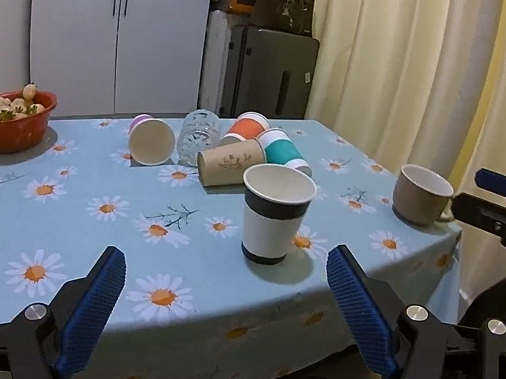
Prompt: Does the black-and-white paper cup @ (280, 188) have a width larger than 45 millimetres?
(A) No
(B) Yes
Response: B

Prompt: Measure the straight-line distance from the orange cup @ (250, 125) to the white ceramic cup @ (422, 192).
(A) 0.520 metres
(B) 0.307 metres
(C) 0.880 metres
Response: B

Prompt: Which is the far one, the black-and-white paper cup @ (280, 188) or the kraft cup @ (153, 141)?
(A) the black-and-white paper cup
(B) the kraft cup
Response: B

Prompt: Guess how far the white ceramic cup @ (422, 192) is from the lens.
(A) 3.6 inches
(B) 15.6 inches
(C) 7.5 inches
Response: B

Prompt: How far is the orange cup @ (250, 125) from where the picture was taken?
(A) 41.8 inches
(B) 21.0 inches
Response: B

